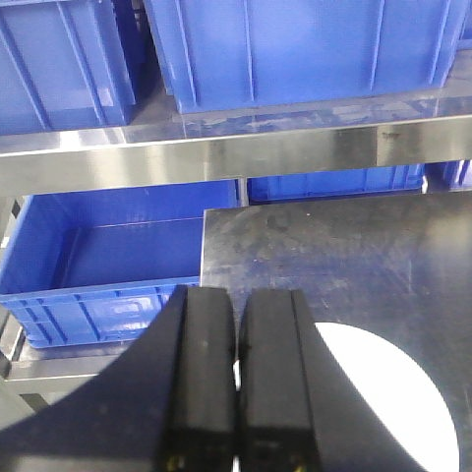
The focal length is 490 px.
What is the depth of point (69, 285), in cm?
101.2
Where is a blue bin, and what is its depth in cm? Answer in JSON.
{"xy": [25, 66], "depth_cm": 48.3}
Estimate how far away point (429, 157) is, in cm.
51.3
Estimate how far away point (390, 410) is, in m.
0.390
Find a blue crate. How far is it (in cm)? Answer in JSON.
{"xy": [228, 53], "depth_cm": 45.0}
